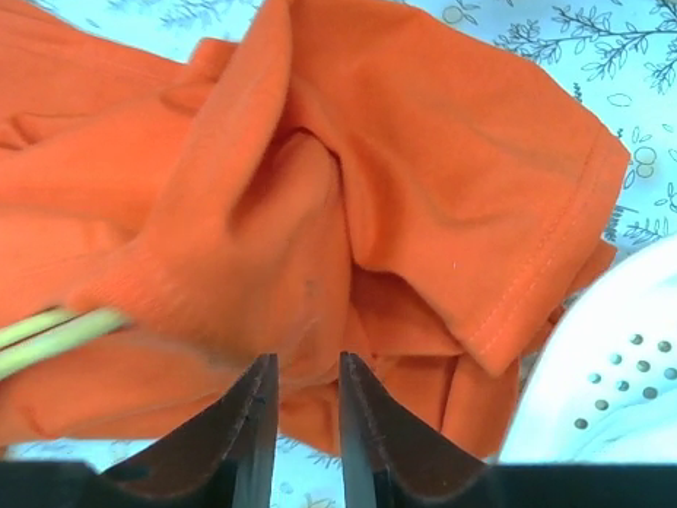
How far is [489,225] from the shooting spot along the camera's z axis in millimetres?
201

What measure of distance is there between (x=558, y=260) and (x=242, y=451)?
0.500ft

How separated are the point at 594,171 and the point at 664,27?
9.2 centimetres

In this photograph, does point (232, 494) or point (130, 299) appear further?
point (130, 299)

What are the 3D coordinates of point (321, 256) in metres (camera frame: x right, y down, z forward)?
(-0.006, 0.001, 0.192)

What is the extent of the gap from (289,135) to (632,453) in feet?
0.575

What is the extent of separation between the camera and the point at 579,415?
0.839 feet

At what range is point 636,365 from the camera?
25.5 centimetres

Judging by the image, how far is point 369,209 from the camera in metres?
0.208

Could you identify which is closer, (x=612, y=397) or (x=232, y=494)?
(x=232, y=494)

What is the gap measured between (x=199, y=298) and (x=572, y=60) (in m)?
0.211

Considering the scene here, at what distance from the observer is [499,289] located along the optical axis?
0.198 m

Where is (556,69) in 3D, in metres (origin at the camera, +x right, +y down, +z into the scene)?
(0.097, -0.082, 0.265)

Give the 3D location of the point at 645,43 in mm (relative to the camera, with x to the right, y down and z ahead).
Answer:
(134, -92, 261)

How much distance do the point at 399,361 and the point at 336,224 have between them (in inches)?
2.54

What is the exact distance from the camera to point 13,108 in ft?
0.944

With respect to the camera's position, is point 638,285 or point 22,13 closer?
point 638,285

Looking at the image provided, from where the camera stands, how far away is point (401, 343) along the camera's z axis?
0.213 m

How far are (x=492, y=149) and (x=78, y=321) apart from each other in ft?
0.501

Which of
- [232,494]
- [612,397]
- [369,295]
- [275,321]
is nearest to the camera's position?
[232,494]

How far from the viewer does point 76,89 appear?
0.283m

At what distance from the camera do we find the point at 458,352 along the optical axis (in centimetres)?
20.8

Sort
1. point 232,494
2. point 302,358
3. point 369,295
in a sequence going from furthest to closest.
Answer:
point 369,295 → point 302,358 → point 232,494
